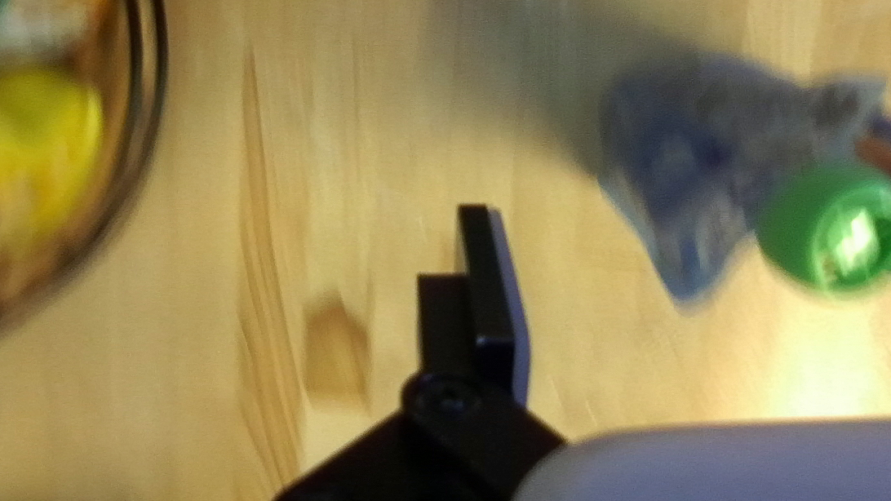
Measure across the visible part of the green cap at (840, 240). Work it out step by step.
True size ≈ 3.2 cm
Endpoints: (808, 169), (862, 289)
Size in pixels = √((862 − 808)² + (289 − 169)²) = 132 px
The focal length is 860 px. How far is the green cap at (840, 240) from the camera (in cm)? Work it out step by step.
Depth = focal length × true size / size in pixels = 860 × 3.2 / 132 = 20.8 cm
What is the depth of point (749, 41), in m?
0.338
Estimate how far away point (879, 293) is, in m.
0.357
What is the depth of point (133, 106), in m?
0.329
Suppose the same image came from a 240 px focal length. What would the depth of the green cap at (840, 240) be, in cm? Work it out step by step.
Depth = focal length × true size / size in pixels = 240 × 3.2 / 132 = 5.8 cm
